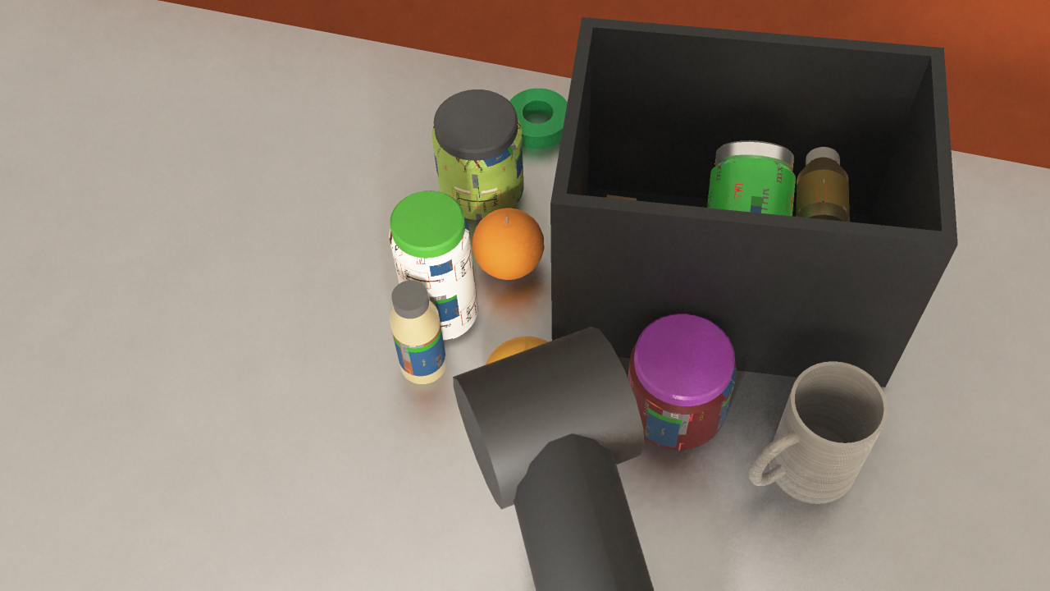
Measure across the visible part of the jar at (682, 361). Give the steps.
True span ≈ 11.8 cm
Opposite edges: (673, 449), (688, 313)
Span in the image = √((688 − 673)² + (449 − 313)²) = 137 px
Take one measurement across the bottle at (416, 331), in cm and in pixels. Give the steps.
True span ≈ 4.1 cm
Opposite edges: (394, 337), (441, 326)
Span in the image = √((441 − 394)² + (337 − 326)²) = 48 px
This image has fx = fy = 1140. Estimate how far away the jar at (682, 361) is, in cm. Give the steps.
Depth = focal length × true span / span in the image = 1140 × 11.8 / 137 = 98.2 cm
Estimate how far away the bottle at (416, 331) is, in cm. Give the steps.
Depth = focal length × true span / span in the image = 1140 × 4.1 / 48 = 97.4 cm
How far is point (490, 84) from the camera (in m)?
1.226
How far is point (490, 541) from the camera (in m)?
0.949
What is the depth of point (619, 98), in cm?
102.9
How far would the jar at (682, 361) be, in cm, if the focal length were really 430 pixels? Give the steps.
Depth = focal length × true span / span in the image = 430 × 11.8 / 137 = 37.0 cm
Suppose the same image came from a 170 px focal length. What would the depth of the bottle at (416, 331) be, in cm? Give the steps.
Depth = focal length × true span / span in the image = 170 × 4.1 / 48 = 14.5 cm
